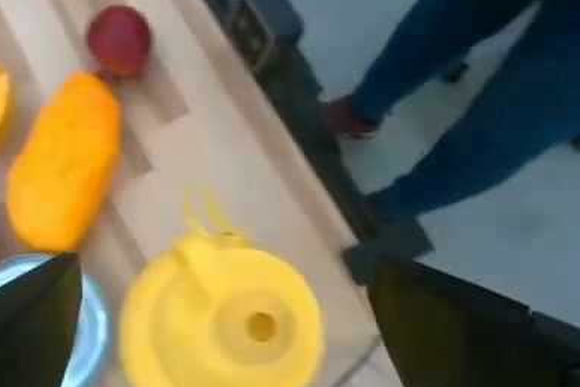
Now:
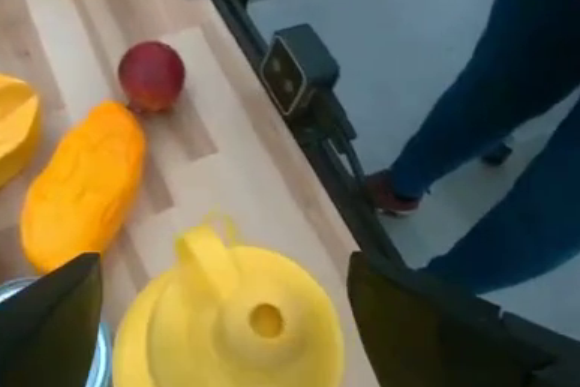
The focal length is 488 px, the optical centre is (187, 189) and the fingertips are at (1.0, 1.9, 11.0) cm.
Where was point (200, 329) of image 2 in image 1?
[199, 330]
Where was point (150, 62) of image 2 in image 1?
[118, 30]
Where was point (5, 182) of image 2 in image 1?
out of view
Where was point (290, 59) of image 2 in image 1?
[256, 18]
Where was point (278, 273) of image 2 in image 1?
[267, 277]
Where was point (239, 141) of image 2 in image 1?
[210, 100]
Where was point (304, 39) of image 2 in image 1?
out of view
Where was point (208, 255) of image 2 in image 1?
[199, 260]
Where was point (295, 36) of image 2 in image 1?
out of view
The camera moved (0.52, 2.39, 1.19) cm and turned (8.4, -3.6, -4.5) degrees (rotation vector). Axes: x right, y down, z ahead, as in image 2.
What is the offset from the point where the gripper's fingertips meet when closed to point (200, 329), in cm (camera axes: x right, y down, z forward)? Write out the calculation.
In image 1: (199, 330)
Lens distortion: small
Without the rotation = (199, 330) rotated by (-8.4, 3.6, 4.5) degrees = (217, 414)
Parallax in y = 414 - 329 = 85 px
Pixels from centre = 414 - 189 = 225 px
Depth = (focal length × move down - pixels from centre × move ahead) / parallax = (488 × 2.39 - 225 × 1.19) / 85 = (1166.32 - 267.75) / 85 = 898.57 / 85 = 10.6 cm
Right of the camera = (x - centre x) × depth / focal length = (200 - 187) × 10.6 / 488 = 0.3 cm
Down from the camera = (y - centre y) × depth / focal length = (329 - 189) × 10.6 / 488 = 3.0 cm
Offset = (right, down, depth) - fingertips = (0.3, 3.0, 10.6) - (1.0, 1.9, 11.0) = (-0.7, 1.1, -0.4) cm
Is that point where the fingertips would close? yes
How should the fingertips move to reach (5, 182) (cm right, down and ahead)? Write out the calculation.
In image 1: out of view, so can't triangulate
Depth by eye ≈ 31.4 cm
Right of the camera = (x - centre x) × depth / focal length = (5 - 187) × 31.4 / 488 = -11.7 cm
Down from the camera = (y - centre y) × depth / focal length = (182 - 189) × 31.4 / 488 = -0.5 cm
Offset = (right, down, depth) - fingertips = (-11.7, -0.5, 31.4) - (1.0, 1.9, 11.0) = (-12.7, -2.4, 20.4) cm
Is that point where the fingertips would close? no
